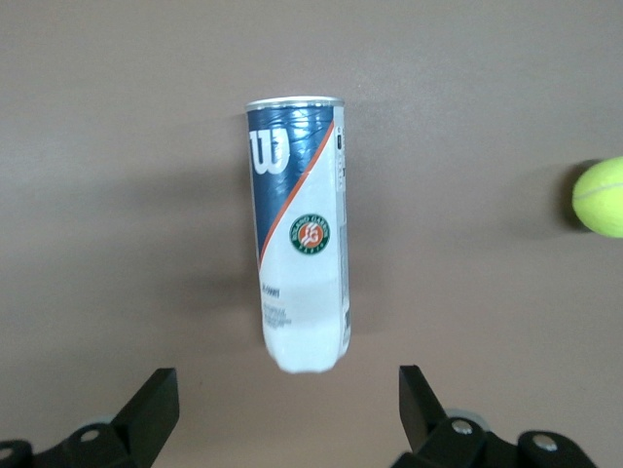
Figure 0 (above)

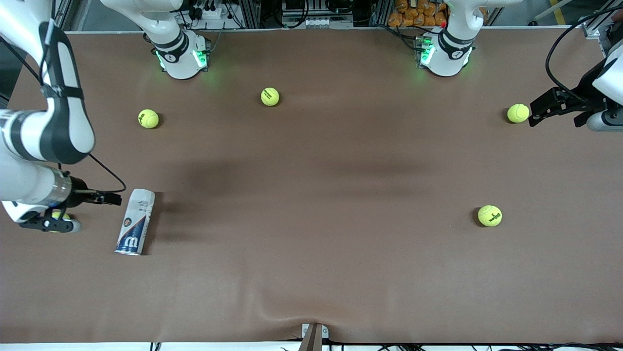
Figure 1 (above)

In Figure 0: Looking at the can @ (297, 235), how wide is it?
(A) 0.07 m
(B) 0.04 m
A
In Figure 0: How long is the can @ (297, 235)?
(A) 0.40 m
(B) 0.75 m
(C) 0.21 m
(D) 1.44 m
C
